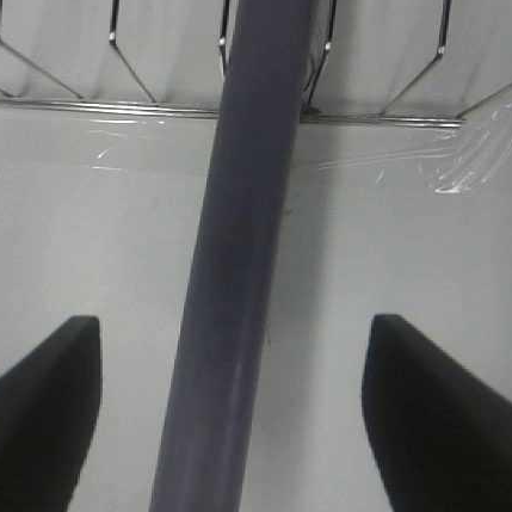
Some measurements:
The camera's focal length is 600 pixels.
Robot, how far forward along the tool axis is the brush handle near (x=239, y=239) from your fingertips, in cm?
~8.7 cm

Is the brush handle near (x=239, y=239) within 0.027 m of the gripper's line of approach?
yes

